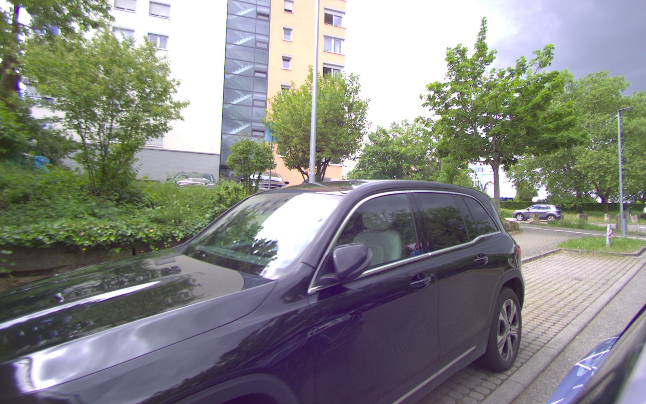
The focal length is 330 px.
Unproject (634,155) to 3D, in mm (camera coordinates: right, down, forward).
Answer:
(33743, -4399, 35668)

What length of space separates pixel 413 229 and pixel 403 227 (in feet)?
0.35

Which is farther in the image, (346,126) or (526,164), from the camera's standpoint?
(526,164)

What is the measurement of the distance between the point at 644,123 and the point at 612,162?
4.55 meters

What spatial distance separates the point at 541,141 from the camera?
17.7 metres

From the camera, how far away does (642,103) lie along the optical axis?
38.8m

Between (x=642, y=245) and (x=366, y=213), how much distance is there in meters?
12.9

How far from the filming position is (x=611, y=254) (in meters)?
9.44

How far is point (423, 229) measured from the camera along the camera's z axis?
11.1 ft

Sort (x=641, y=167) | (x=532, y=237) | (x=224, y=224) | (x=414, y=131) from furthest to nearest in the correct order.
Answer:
(x=414, y=131)
(x=641, y=167)
(x=532, y=237)
(x=224, y=224)

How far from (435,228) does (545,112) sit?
54.5 feet

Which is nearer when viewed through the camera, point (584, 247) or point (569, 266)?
point (569, 266)

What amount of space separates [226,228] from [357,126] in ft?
25.6

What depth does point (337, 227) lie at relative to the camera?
315cm

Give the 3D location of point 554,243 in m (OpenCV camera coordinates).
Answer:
(8.04, 1.48, 11.40)

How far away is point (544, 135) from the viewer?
15.6 meters

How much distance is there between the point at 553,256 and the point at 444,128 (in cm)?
842

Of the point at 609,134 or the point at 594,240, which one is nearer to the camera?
the point at 594,240

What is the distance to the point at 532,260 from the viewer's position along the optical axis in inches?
331

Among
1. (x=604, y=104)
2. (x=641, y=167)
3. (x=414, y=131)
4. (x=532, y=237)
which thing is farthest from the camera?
(x=414, y=131)

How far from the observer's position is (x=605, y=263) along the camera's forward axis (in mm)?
8049

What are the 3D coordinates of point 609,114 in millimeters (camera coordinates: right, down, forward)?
(32376, -8949, 37127)

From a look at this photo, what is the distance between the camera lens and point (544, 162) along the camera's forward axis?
4265 cm
